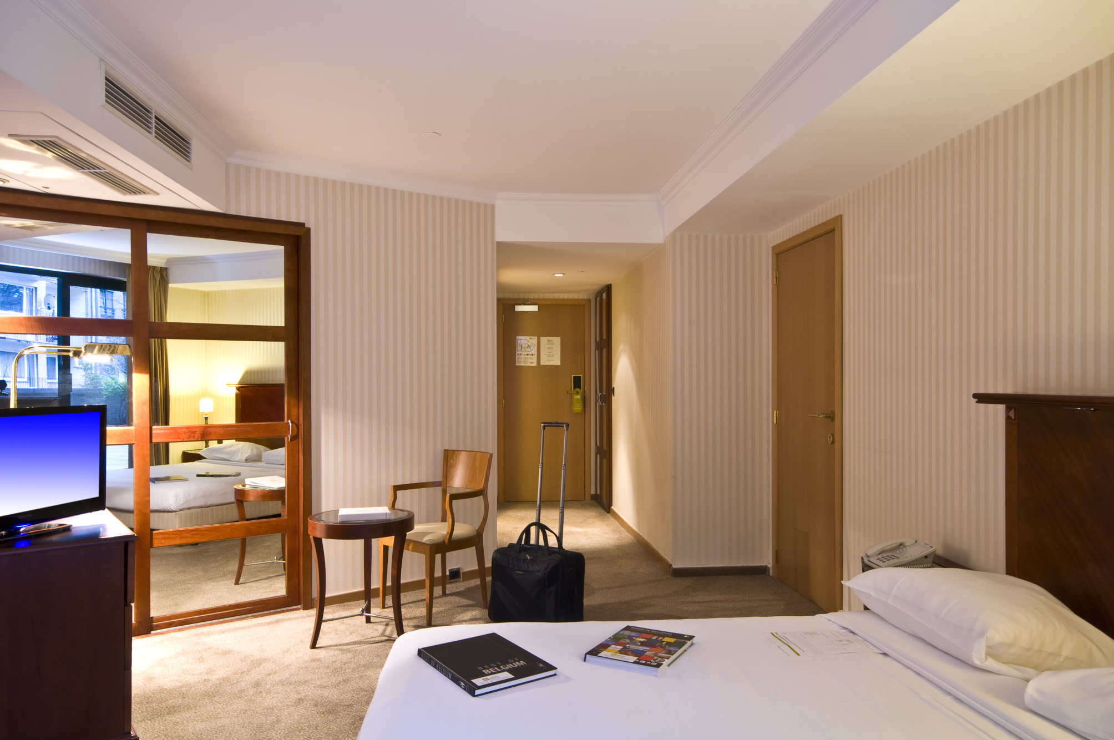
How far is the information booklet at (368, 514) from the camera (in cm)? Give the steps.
Endpoints: (338, 515), (390, 512)
Physical size: about 24.9 cm
Size in the image = sqrt((390 - 338)^2 + (515 - 512)^2) = 52 px
Focal length: about 770 px
Depth = focal length * physical size / size in the image = 770 * 24.9 / 52 = 368.7 cm
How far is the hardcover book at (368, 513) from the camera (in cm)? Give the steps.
Endpoints: (338, 515), (390, 512)
Physical size: about 25.0 cm
Size in the image = sqrt((390 - 338)^2 + (515 - 512)^2) = 52 px
Depth = focal length * physical size / size in the image = 770 * 25.0 / 52 = 370.2 cm
